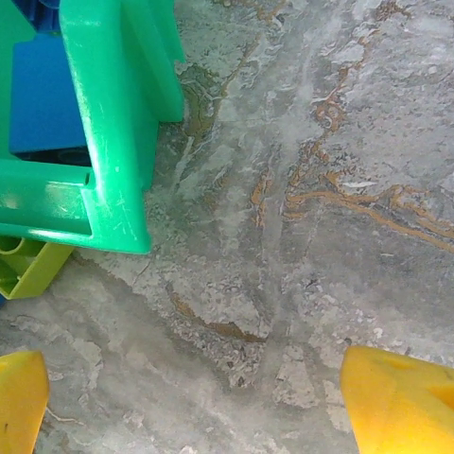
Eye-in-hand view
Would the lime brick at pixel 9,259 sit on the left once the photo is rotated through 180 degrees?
no
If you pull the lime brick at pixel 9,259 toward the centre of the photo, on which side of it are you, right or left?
right
